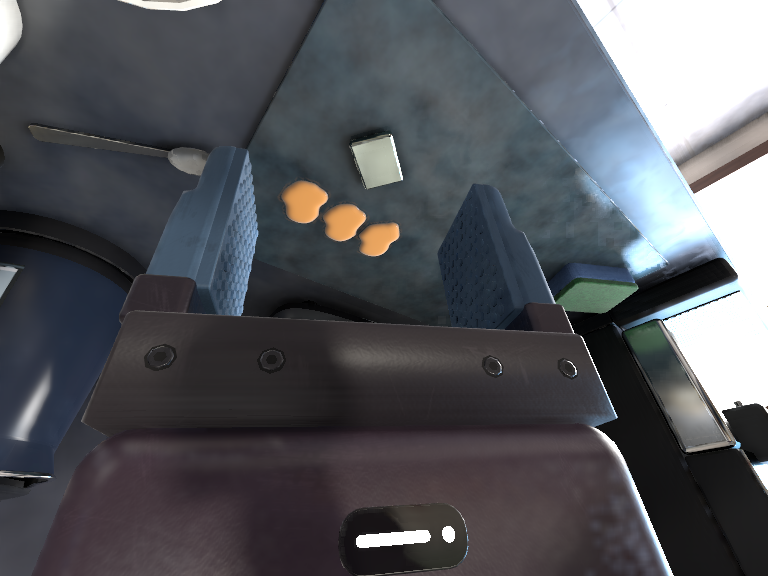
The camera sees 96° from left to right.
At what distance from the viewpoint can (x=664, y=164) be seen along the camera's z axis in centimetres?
32.8

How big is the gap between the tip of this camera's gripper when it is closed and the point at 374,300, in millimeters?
353

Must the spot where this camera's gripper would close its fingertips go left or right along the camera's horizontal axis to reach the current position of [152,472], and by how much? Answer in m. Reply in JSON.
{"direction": "left", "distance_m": 0.023}

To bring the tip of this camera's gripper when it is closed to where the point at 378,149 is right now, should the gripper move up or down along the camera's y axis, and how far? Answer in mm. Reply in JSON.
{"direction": "up", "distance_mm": 84}

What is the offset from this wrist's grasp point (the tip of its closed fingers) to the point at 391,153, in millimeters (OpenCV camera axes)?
(15, -82, 158)

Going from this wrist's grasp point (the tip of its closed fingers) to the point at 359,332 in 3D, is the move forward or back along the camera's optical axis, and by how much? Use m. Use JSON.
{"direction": "back", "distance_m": 0.059}

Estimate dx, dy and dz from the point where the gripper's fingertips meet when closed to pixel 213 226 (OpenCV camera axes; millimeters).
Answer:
(-33, 14, -43)

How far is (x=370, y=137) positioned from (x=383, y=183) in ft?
0.145

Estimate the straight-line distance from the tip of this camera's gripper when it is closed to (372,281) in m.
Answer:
0.314

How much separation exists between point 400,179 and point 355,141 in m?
0.052

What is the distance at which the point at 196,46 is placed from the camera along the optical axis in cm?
22.6

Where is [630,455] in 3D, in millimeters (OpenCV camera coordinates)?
(324, 220, 455)

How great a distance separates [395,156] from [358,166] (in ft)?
0.106

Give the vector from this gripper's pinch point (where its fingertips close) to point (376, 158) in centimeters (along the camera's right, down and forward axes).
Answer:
(0.3, -7.9, 16.0)

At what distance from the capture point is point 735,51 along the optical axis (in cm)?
110.5

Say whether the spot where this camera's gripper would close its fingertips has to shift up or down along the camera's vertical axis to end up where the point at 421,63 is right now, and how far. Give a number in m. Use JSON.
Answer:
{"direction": "up", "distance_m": 0.126}

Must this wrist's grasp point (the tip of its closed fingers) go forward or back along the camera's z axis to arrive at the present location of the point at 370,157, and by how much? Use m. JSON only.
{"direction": "forward", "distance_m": 0.159}

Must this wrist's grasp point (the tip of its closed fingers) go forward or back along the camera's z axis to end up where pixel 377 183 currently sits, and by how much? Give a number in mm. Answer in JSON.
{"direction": "forward", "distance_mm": 181}

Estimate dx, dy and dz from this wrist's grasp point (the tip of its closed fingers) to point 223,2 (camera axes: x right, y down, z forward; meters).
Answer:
(-0.088, -0.143, 0.080)

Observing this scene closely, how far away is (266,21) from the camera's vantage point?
217 millimetres
